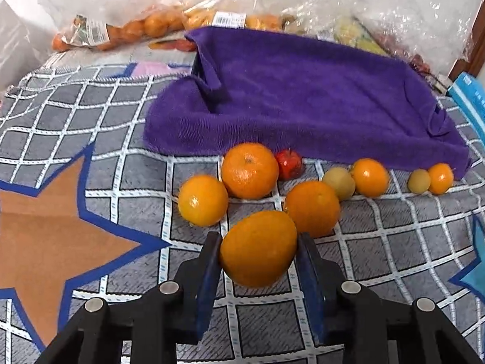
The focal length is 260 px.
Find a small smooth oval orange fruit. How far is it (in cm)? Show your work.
Location: (202, 197)
Edge pixels: (203, 175), (203, 226)
Apparent size = 226 - 175 = 51 px
Real size ≈ 3.3 cm
Depth = focal length × real size / apparent size = 260 × 3.3 / 51 = 16.8 cm
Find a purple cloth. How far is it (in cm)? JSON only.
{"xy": [333, 102], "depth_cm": 28.8}
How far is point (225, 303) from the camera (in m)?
0.137
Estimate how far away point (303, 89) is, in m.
0.293
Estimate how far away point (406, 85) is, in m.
0.336
